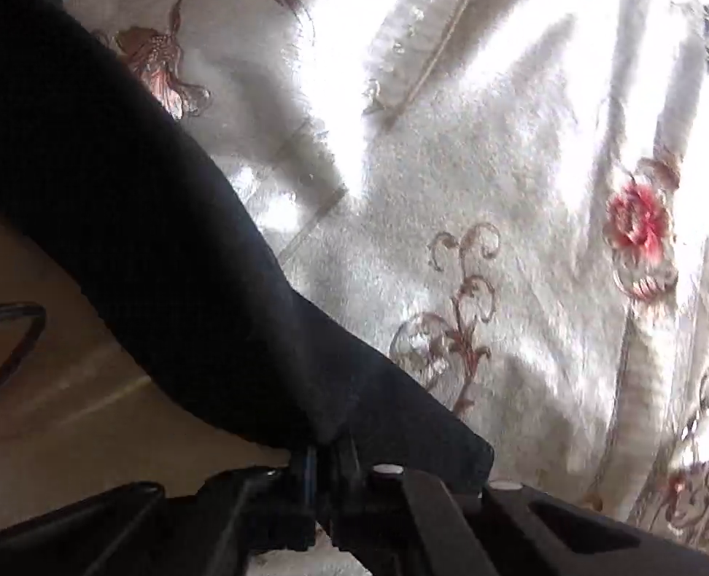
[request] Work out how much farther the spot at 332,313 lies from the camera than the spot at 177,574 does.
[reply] Around 156mm.
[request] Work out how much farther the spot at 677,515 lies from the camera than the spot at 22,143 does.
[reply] Around 172mm.
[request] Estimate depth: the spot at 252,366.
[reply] Around 151mm.
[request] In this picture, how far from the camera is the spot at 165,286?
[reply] Around 146mm.
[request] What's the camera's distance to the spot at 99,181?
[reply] Around 134mm.
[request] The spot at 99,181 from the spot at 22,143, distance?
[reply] Around 30mm.
